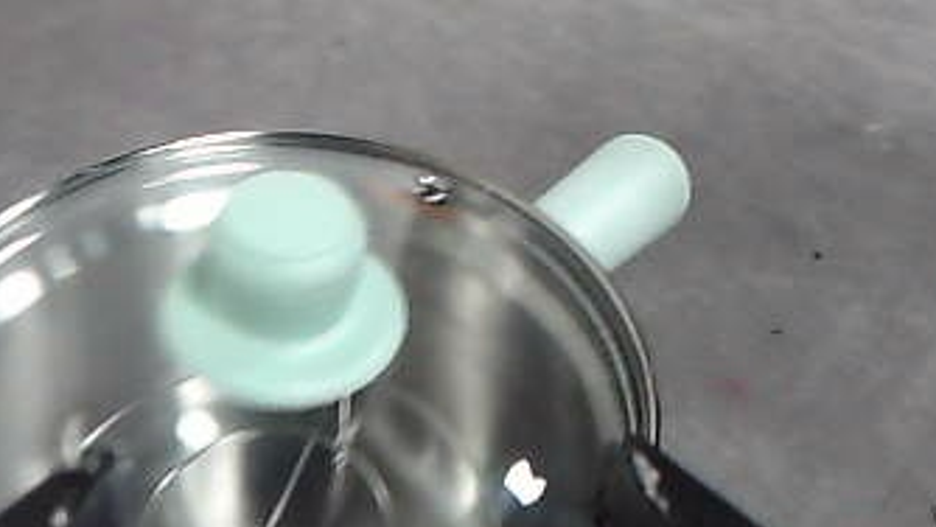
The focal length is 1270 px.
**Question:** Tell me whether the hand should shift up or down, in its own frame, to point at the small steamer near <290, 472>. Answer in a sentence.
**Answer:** Shift down.

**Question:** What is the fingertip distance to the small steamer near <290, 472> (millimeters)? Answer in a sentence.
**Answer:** That's about 215 mm.

